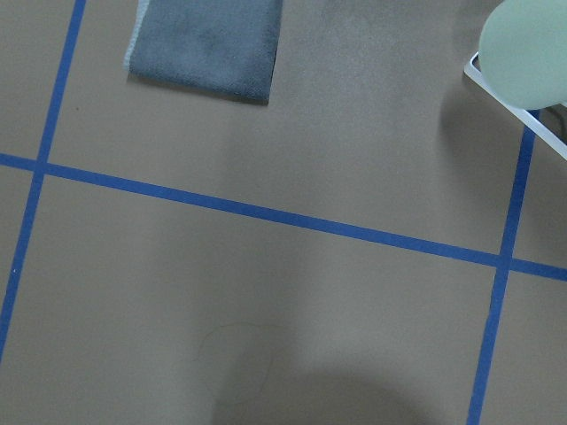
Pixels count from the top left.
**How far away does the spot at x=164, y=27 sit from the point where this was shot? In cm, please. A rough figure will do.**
Estimated at 35 cm.

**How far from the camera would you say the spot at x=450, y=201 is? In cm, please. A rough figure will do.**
34 cm from the camera.

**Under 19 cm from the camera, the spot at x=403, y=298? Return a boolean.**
False

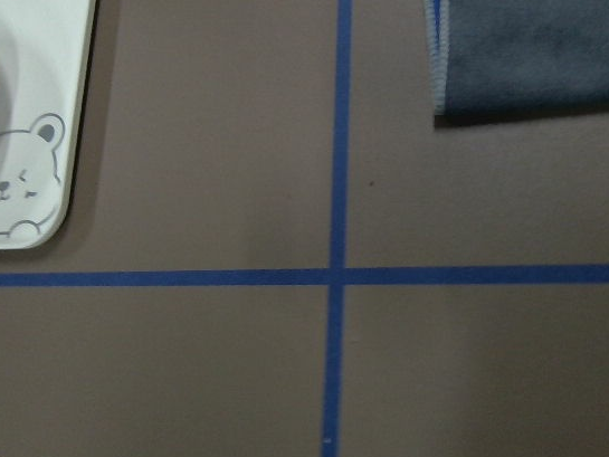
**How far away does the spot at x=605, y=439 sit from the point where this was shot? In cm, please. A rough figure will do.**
Estimated at 26 cm.

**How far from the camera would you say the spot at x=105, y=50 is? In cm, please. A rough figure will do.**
41 cm from the camera.

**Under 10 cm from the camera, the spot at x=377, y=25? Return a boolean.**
False

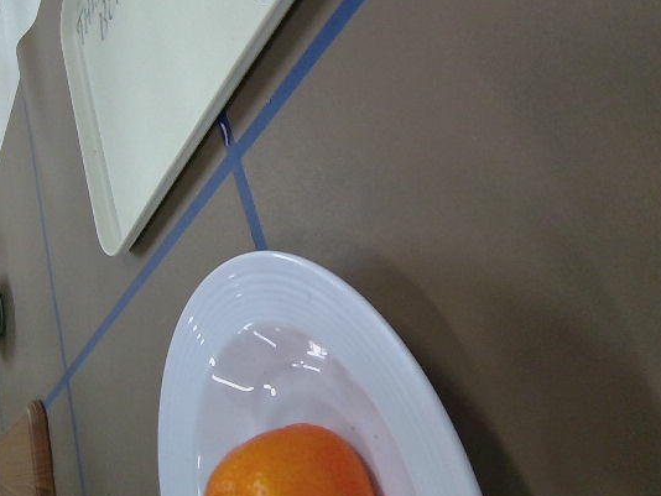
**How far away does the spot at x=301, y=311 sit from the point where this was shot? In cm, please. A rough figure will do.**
Estimated at 22 cm.

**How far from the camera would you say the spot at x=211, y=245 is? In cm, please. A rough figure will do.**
34 cm from the camera.

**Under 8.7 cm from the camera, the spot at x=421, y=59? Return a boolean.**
False

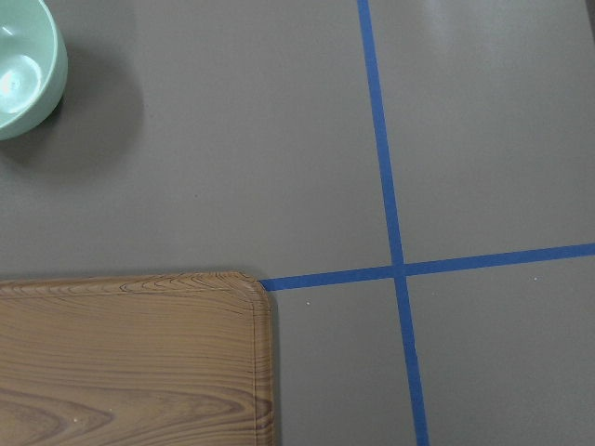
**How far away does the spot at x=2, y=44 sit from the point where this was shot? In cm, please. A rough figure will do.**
Estimated at 36 cm.

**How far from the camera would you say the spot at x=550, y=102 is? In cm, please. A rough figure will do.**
39 cm from the camera.

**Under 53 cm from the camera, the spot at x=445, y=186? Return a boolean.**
True

